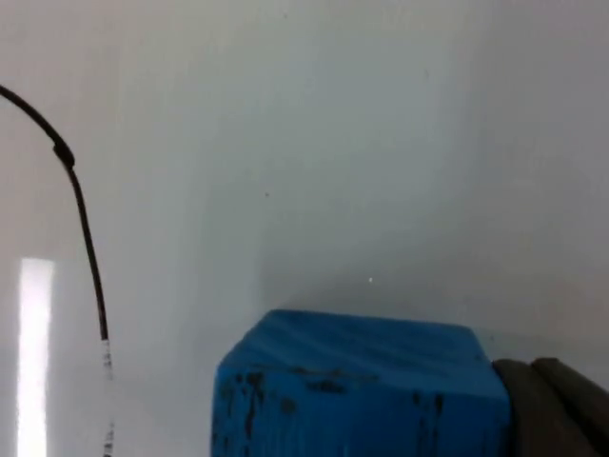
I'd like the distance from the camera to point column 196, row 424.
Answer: Approximately 6.4 inches.
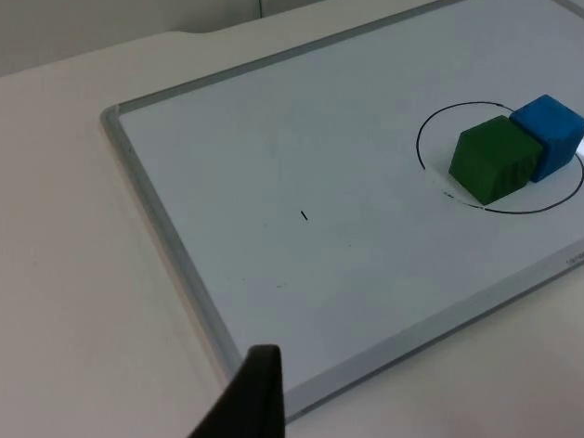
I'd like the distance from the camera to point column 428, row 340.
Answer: Approximately 16.7 inches.
